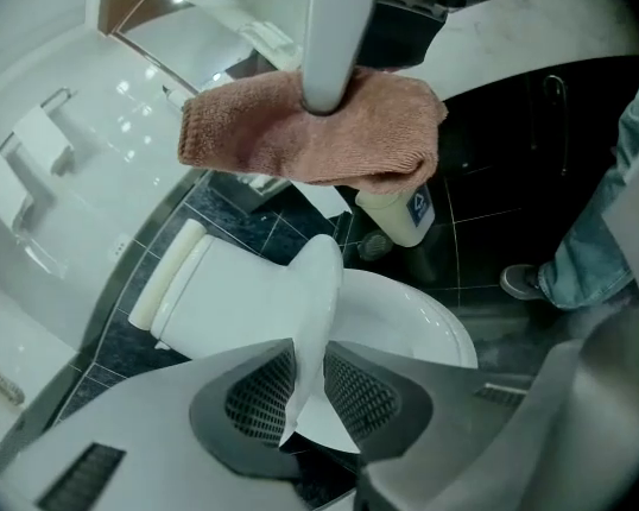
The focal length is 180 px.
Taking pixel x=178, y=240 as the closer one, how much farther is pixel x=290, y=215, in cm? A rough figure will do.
approximately 43 centimeters
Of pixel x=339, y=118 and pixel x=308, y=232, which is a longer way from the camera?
pixel x=308, y=232
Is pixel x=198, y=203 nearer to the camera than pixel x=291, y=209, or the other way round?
pixel x=198, y=203
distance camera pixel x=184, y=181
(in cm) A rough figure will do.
approximately 58 centimeters
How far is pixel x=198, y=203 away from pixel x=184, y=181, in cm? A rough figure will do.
approximately 11 centimeters
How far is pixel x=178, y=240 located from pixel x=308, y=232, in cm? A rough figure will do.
approximately 67 centimeters
